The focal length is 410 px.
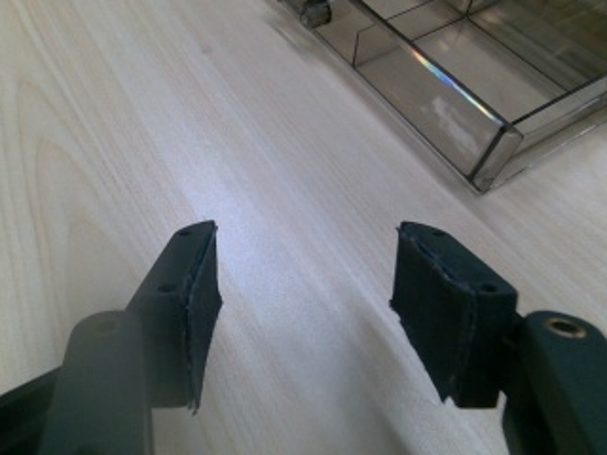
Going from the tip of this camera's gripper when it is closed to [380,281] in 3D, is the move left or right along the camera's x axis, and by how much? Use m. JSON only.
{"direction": "right", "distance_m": 0.024}

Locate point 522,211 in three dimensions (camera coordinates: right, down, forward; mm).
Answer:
(74, -5, 147)

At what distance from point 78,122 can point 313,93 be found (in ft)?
0.312

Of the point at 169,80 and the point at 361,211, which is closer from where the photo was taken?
the point at 361,211

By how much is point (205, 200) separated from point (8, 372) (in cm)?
7.7

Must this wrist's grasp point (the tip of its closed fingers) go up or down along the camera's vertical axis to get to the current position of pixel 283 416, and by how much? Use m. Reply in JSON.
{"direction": "down", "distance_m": 0.041}

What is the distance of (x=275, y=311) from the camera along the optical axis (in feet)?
0.400

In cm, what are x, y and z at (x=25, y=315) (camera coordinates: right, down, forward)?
(-8.3, 2.6, 11.6)

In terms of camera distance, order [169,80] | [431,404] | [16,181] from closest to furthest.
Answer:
[431,404], [16,181], [169,80]

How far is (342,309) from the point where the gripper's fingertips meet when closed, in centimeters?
2.3

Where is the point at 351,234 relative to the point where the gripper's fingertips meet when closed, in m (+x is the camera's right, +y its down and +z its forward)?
(0.016, -0.006, 0.025)

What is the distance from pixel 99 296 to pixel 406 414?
94mm

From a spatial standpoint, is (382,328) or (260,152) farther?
(260,152)

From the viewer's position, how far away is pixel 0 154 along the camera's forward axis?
0.146m

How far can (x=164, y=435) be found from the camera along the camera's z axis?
0.103 m

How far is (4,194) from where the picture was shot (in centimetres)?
13.7

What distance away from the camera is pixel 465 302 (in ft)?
0.236

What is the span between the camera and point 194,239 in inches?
3.43

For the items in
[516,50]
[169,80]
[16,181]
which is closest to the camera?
[16,181]

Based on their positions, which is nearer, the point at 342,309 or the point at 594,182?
the point at 342,309

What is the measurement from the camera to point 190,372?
0.071 metres

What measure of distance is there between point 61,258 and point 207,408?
2.66 inches

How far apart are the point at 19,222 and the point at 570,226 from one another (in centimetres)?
18.6

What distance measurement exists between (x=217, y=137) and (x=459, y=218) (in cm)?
9.2

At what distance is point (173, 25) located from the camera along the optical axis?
0.624ft

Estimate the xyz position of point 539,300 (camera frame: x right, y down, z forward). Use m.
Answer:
(0.071, 0.022, 0.130)

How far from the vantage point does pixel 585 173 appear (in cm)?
15.7
